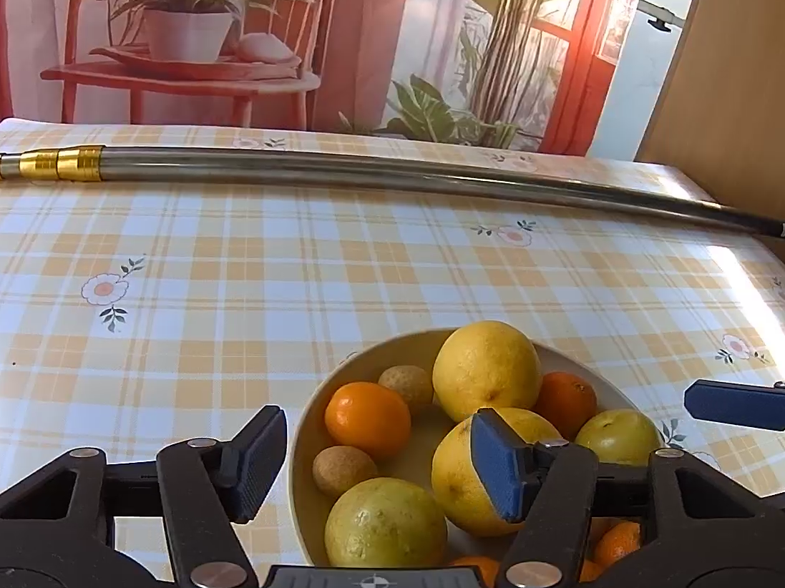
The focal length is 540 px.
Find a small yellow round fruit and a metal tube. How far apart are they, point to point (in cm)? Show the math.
Small yellow round fruit: pixel (340, 468), depth ≈ 21.4 cm
Metal tube: pixel (73, 164), depth ≈ 38.6 cm
Offset across the image ≈ 29.6 cm
Depth offset = 38.6 - 21.4 = 17.2 cm
Total distance = sqrt(offset across the image^2 + depth offset^2) = sqrt(29.6^2 + 17.2^2) = 34.2 cm
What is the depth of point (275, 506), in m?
0.22
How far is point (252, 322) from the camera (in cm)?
31.3
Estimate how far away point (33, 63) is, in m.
0.69
